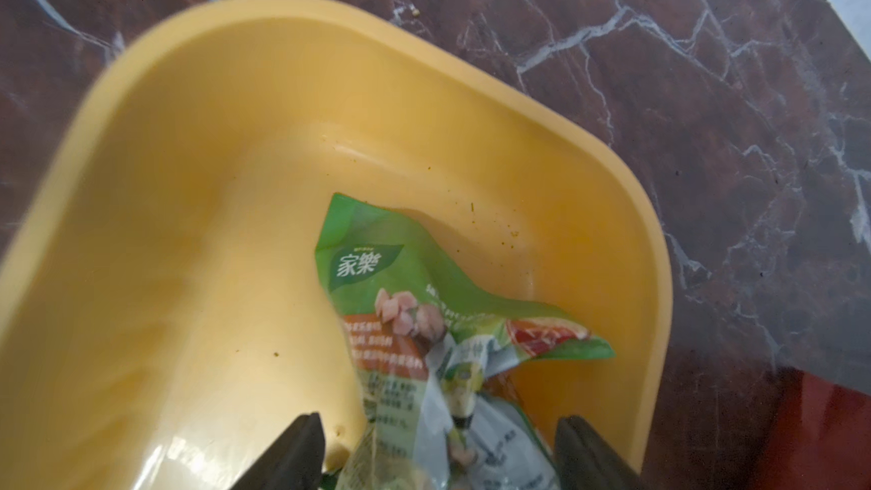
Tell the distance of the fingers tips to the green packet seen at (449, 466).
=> around 9 mm
